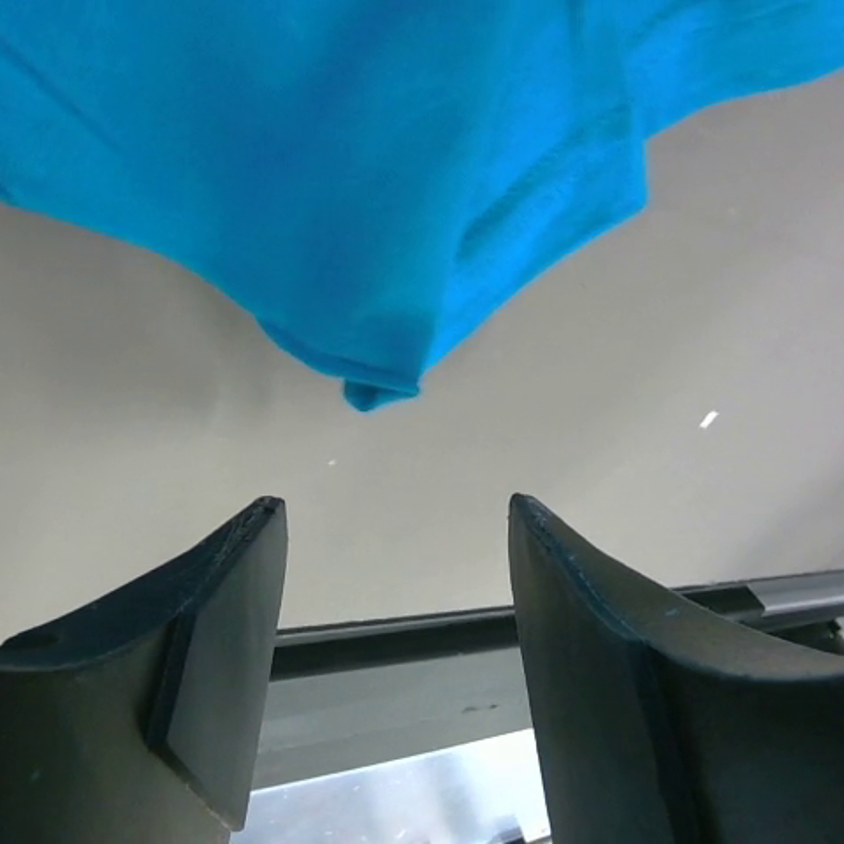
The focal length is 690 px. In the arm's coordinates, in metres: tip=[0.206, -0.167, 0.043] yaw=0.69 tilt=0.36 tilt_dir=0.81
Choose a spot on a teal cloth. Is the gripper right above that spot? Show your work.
Teal cloth: at (368, 166)
Where the gripper would land: (346, 403)
Error right in the image ≈ 0.003 m
Error up in the image ≈ 0.069 m
Image right, in the arm's axes = (cos(yaw), sin(yaw)) = (cos(0.69), sin(0.69)) = (0.771, 0.637)
Image up, in the arm's axes = (-sin(yaw), cos(yaw)) = (-0.637, 0.771)
Move = error right · image right + error up · image up = 0.003 · (0.771, 0.637) + 0.069 · (-0.637, 0.771) = (-0.042, 0.055) m
New position = tip + move = (0.206, -0.167) + (-0.042, 0.055) = (0.164, -0.112) m
Distance to move = √((-0.042)² + 0.055²) = 0.069 m
Lined up (within 0.02 m)? 0.069 ≥ 0.02, so no
